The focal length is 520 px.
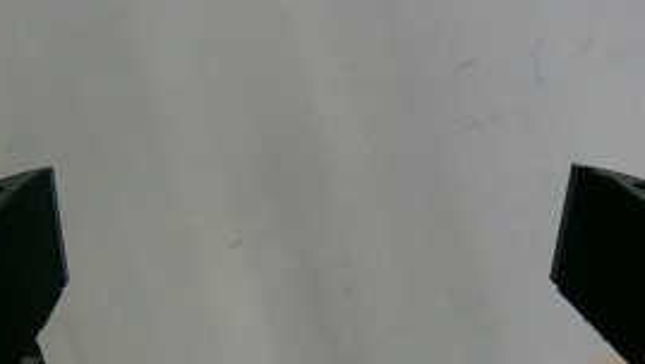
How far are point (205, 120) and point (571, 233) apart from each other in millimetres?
163

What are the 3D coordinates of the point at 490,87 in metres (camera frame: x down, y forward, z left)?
(-0.043, 0.243, -0.074)

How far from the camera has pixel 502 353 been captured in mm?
257

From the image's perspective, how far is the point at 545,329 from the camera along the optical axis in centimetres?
25.8

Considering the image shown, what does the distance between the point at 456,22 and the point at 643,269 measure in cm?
17.3

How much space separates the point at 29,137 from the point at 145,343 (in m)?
0.108

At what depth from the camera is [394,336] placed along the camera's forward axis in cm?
24.9

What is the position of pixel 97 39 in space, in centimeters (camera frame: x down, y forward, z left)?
(-6.4, 21.8, 10.1)

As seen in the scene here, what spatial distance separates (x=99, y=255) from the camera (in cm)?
22.8

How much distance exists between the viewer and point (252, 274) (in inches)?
9.36

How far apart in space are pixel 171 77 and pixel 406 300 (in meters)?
0.147

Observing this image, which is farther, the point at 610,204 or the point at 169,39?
the point at 169,39

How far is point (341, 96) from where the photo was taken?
0.235 metres

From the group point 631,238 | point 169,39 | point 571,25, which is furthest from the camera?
point 571,25

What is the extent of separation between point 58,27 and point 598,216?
0.216 m

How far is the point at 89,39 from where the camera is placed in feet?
0.715

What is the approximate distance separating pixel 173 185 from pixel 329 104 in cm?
7.9

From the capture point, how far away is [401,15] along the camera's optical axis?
234 millimetres

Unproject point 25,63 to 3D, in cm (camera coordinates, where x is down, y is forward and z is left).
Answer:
(-5.3, 21.5, 13.3)

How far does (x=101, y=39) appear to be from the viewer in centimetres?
21.9

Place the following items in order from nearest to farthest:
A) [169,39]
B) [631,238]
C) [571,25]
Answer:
[631,238] → [169,39] → [571,25]

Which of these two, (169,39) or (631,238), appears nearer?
(631,238)

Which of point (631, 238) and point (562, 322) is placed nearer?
point (631, 238)
